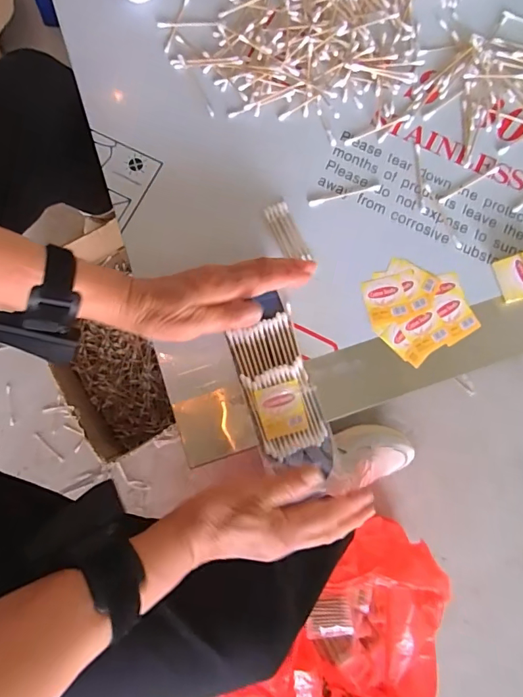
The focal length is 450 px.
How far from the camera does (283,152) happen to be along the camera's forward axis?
1.437ft

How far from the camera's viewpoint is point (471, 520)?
34.65 inches

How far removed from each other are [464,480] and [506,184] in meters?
0.599

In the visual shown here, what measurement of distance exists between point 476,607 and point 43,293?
0.902 m

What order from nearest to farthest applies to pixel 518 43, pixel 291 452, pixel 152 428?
pixel 291 452 < pixel 518 43 < pixel 152 428

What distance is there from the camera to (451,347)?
1.413ft

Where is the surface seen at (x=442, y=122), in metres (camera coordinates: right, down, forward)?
(0.187, -0.235, 0.452)

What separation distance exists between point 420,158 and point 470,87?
0.316 ft

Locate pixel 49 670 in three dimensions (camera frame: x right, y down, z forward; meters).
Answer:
(-0.118, 0.175, 0.264)

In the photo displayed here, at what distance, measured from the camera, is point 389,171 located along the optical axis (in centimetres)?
44.5

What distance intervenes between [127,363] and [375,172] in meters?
0.538

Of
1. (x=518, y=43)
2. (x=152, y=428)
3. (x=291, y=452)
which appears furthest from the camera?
(x=152, y=428)

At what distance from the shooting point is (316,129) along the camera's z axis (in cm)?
44.1

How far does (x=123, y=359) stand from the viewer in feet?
2.610

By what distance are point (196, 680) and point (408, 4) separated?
66.8 centimetres

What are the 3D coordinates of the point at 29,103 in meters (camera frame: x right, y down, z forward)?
(-0.261, -0.276, 0.467)

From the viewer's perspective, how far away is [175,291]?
13.50 inches

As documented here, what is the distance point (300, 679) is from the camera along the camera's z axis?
67.4 centimetres

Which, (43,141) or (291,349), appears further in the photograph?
(43,141)

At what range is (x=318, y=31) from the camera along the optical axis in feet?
1.446

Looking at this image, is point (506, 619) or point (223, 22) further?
point (506, 619)

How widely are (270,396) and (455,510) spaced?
0.636 metres

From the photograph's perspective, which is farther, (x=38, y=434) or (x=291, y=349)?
(x=38, y=434)
